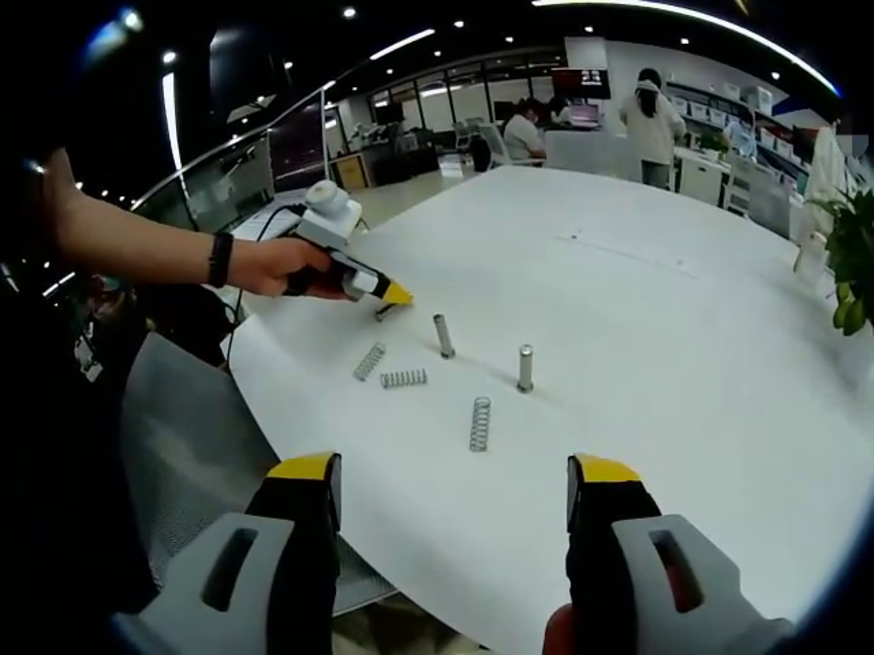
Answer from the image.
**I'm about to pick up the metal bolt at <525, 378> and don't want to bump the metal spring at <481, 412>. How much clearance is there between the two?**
Approx. 1.2 inches.

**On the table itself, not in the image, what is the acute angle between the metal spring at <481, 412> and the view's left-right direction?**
Approx. 80°.

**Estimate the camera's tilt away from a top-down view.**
Approx. 49°.

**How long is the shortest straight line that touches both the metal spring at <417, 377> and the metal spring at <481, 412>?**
Approx. 2.5 inches.

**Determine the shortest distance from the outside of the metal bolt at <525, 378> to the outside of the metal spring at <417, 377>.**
Approx. 3.9 inches.

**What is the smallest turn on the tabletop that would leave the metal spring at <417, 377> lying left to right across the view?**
Approx. 2°.

